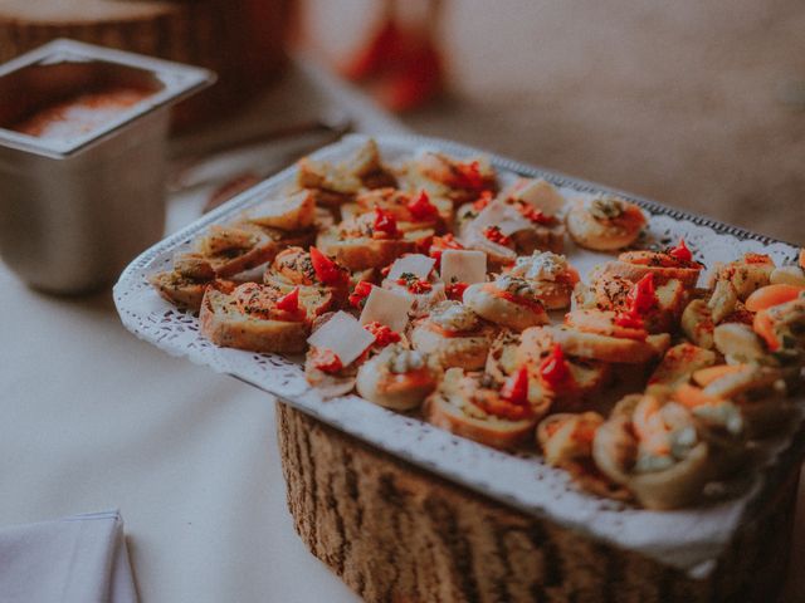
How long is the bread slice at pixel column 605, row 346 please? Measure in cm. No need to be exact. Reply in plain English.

A ruler laid along the bread slice at pixel column 605, row 346 would read about 6 cm.

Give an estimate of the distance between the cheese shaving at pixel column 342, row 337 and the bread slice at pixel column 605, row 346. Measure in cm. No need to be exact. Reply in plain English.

The cheese shaving at pixel column 342, row 337 and the bread slice at pixel column 605, row 346 sit about 12 cm from each other.

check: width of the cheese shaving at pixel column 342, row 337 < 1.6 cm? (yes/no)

no

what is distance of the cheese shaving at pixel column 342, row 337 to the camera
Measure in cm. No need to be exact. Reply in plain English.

Along the camera's viewing axis, the cheese shaving at pixel column 342, row 337 is 60 cm out.

